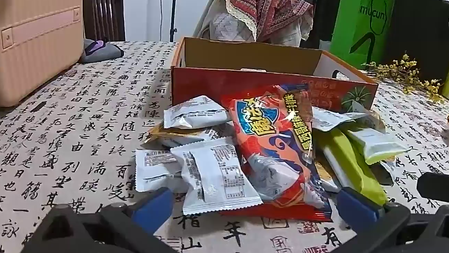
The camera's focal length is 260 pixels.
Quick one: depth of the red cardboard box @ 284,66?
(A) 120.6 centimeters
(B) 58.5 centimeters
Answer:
B
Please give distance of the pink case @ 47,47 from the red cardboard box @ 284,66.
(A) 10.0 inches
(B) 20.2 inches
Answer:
B
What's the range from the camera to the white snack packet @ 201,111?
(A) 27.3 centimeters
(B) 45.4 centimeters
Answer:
A
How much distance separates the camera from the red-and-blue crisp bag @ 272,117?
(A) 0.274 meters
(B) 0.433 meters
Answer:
A
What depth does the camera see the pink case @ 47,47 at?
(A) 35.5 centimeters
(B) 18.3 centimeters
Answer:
A
